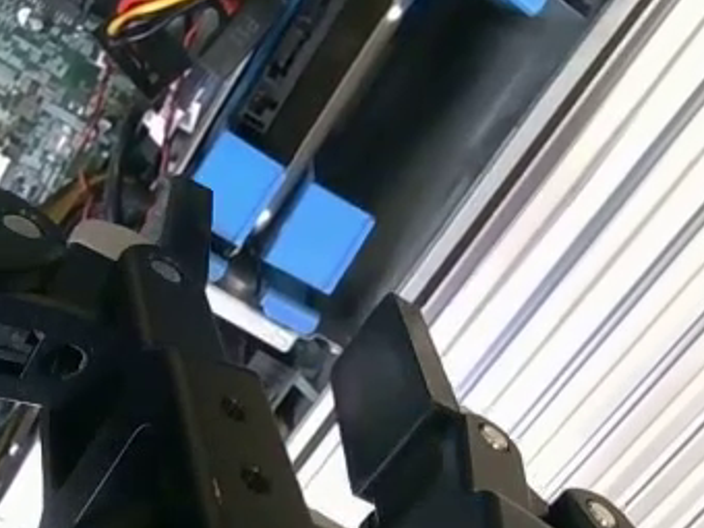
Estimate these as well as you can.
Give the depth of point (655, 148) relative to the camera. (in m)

0.401

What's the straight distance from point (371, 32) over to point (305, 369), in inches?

4.1

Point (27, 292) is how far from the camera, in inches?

3.8

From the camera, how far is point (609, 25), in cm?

20.9

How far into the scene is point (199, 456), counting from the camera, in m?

0.078

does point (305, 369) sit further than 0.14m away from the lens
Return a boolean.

true

